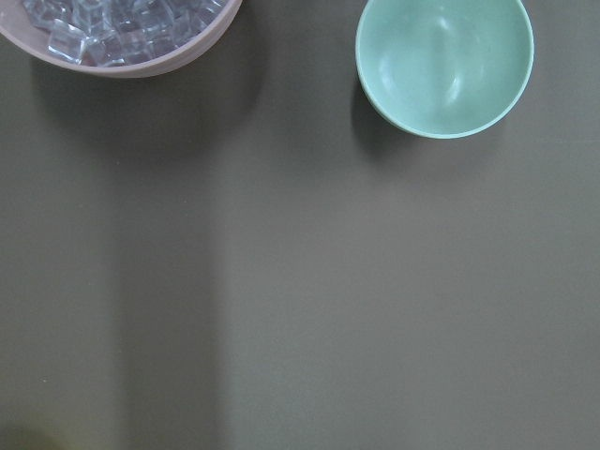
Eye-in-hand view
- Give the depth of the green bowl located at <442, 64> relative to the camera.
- 14.8 inches
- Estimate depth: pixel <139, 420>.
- 15.1 inches
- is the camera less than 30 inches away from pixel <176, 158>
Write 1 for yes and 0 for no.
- 1
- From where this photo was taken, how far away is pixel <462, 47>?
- 14.6 inches
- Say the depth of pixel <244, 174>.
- 14.9 inches
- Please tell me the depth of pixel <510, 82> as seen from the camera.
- 13.3 inches
